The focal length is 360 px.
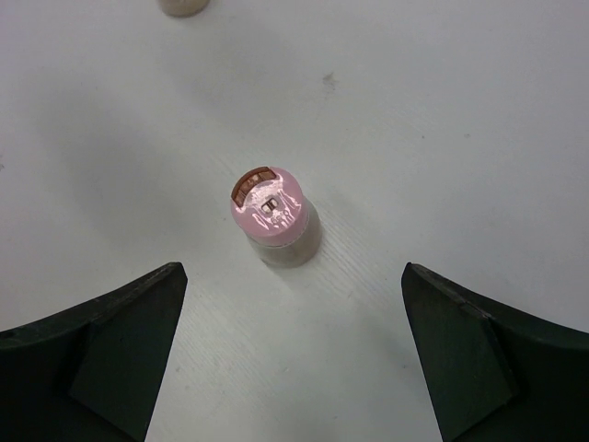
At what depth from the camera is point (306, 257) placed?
0.321 meters

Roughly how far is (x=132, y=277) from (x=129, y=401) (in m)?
0.255

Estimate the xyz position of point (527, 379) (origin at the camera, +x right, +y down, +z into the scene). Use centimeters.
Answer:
(4.5, 3.0, 6.8)

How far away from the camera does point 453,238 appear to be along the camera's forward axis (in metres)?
0.311

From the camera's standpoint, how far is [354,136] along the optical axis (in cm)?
34.3

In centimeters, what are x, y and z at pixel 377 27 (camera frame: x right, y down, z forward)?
(8.8, -19.6, 36.7)

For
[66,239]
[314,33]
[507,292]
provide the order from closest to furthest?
[507,292] → [66,239] → [314,33]

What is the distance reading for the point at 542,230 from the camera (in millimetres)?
304

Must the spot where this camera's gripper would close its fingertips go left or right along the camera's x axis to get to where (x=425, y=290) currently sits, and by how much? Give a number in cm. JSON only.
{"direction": "right", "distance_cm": 4.5}

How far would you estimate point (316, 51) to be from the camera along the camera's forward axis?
0.369m

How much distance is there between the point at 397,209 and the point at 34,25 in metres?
0.462

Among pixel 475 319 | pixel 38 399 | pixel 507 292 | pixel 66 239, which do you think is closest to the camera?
pixel 38 399

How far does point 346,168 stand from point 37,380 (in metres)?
0.297

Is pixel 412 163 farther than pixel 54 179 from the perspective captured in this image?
No

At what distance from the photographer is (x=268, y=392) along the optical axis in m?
0.299

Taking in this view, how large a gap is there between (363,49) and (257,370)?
1.053 ft

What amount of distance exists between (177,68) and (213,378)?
12.20 inches

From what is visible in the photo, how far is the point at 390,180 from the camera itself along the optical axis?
0.329m

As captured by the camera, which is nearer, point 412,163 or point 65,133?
point 412,163

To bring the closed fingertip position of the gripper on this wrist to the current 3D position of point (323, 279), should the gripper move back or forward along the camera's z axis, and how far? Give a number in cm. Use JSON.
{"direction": "forward", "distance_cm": 16.6}

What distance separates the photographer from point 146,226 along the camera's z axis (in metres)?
0.345

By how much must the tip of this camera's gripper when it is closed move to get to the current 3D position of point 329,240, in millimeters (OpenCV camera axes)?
(33, -2, 174)

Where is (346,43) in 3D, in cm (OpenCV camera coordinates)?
(5.6, -17.9, 36.7)

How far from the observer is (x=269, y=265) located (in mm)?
323

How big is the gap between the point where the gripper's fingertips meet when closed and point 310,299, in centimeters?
17.1

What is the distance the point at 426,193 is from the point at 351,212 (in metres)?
0.069

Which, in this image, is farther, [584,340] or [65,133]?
[65,133]
